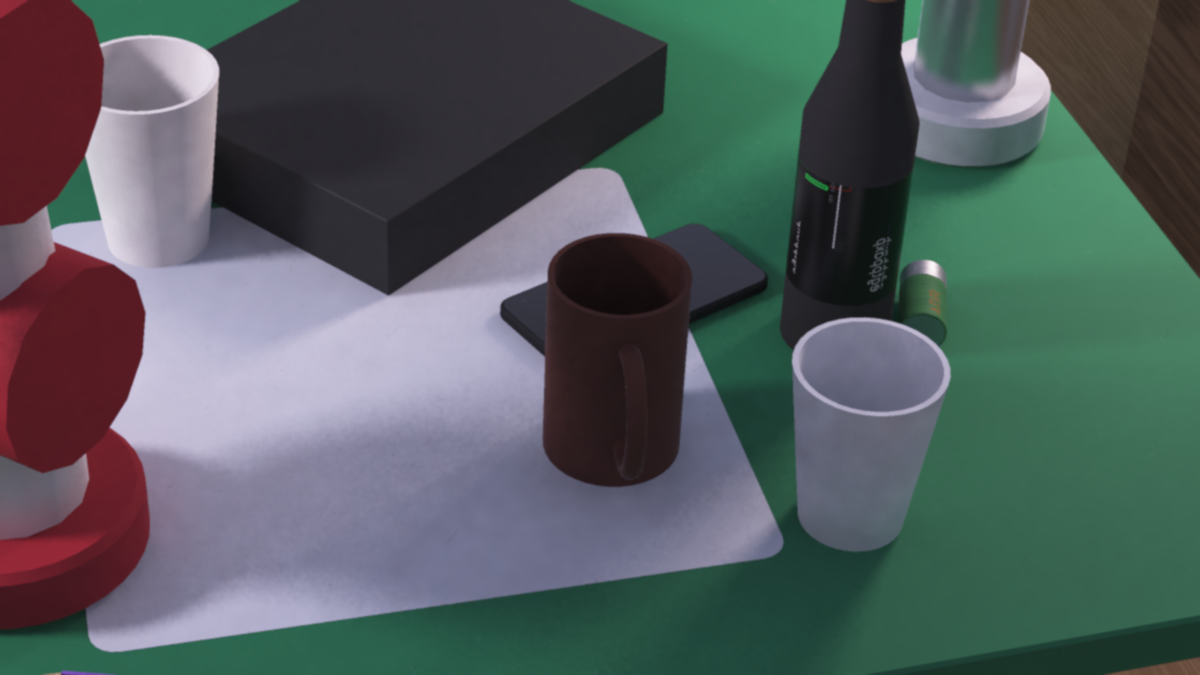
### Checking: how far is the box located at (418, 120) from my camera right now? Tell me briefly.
The box located at (418, 120) sits 1.35 m from the camera.

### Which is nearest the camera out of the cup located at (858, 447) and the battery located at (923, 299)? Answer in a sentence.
Out of the cup located at (858, 447) and the battery located at (923, 299), closest to the camera is the cup.

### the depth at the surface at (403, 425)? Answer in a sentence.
The camera sees the surface at (403, 425) at a depth of 1.21 m.

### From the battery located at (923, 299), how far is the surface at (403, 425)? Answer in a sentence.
The vector from the battery located at (923, 299) to the surface at (403, 425) has a length of 0.29 m.

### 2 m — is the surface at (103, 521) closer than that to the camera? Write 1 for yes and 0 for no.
1

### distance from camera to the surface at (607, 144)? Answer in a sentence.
In this image, the depth of the surface at (607, 144) is roughly 1.42 m.

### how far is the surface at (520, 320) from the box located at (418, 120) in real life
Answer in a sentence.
The vector from the box located at (418, 120) to the surface at (520, 320) has a length of 0.15 m.

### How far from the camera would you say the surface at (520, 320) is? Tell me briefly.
The depth at the surface at (520, 320) is 1.27 m.

